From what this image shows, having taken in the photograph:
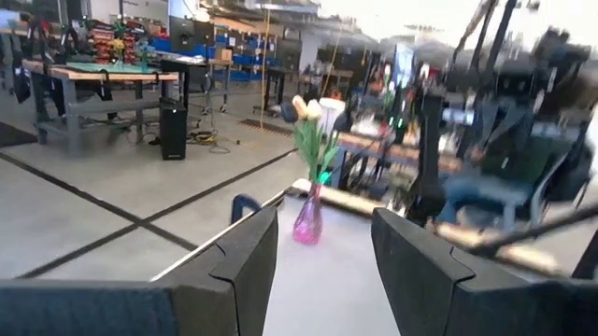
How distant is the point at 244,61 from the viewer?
5549 millimetres

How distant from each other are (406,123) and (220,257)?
6.497ft

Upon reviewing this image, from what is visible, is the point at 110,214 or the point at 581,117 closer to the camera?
the point at 581,117

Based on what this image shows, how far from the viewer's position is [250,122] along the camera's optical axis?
5.505m

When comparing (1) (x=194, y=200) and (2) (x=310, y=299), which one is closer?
(2) (x=310, y=299)

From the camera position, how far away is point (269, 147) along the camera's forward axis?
4.371 m

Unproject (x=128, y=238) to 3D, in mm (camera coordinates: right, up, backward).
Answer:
(-1145, -451, -1995)

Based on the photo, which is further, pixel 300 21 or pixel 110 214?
pixel 300 21

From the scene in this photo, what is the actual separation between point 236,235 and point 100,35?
4147 millimetres

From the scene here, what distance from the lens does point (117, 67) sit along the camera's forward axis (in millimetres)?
3268

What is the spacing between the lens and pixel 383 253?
9.3 centimetres

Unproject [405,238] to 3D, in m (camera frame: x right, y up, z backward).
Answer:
(0.028, -0.018, -0.079)

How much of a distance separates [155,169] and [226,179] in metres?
0.742

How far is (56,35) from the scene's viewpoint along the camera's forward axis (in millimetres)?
3149

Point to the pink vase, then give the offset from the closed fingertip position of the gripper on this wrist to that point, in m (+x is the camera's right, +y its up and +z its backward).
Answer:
(306, 221), offset (0.004, -0.101, -0.604)

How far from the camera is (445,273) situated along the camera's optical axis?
6.3cm

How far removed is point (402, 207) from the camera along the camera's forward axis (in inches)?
36.19

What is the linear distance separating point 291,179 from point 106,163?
191.0 centimetres
